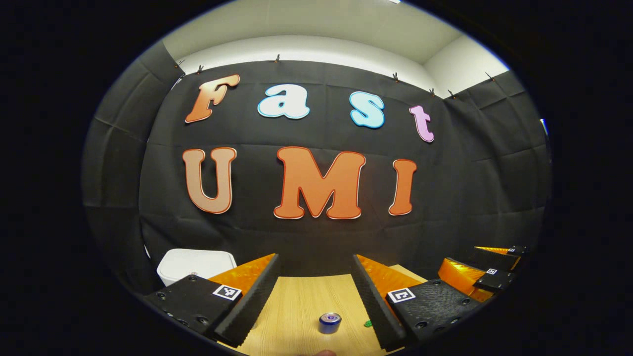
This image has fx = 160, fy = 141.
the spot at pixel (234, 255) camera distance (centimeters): 63.9
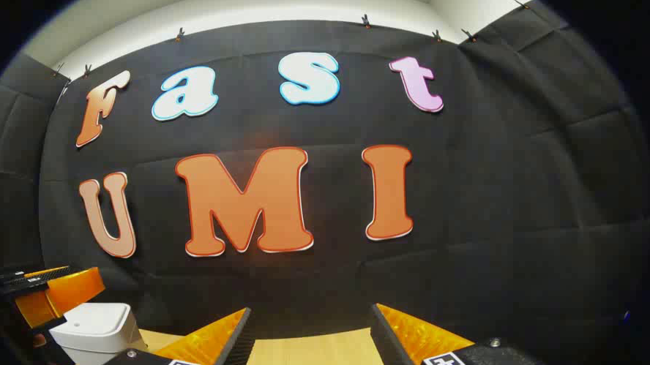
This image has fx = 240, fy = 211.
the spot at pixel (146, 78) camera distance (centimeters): 56.3
